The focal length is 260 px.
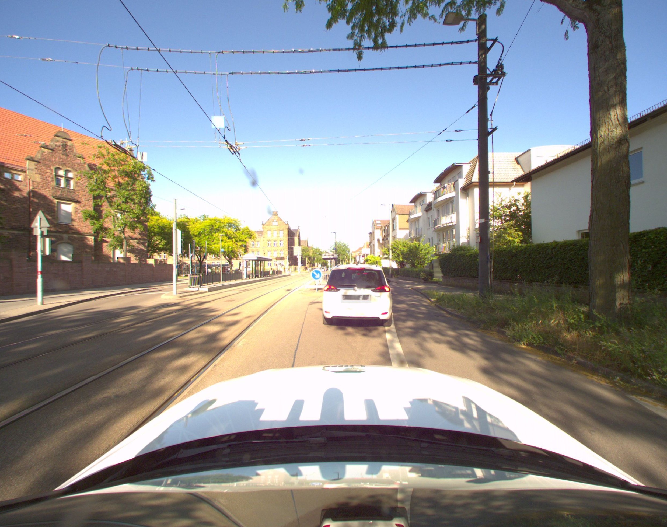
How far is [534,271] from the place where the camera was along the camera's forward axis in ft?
33.4

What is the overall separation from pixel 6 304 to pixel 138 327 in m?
10.0

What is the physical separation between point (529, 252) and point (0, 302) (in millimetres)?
23422

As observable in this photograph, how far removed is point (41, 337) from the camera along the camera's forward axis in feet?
21.5

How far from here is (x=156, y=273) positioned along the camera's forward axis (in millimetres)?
30903

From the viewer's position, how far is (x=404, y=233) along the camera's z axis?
49300 millimetres

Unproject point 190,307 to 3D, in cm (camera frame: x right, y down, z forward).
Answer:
(-599, 182, 1112)

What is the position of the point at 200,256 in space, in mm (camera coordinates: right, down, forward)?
(-30797, -1646, 61810)

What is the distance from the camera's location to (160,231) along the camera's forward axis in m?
55.3

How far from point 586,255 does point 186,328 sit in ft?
29.5

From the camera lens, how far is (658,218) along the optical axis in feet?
33.1

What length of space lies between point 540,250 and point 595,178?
6.37 m

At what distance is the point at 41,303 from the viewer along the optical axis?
11.7m

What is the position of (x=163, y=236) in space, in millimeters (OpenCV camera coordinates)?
(-34704, -5346, 54426)

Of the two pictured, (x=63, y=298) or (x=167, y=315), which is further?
(x=63, y=298)

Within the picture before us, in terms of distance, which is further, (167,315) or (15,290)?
(15,290)

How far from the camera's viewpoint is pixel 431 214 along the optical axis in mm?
32714

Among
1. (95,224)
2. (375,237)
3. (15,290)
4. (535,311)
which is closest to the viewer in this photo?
(535,311)

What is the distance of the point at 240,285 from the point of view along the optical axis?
24212 millimetres

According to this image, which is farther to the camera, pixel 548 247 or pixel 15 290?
pixel 15 290

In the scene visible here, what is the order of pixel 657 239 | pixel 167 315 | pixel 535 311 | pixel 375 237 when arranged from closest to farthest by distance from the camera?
pixel 535 311 < pixel 657 239 < pixel 167 315 < pixel 375 237

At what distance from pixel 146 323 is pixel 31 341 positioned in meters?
2.20

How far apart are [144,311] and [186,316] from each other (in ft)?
9.67
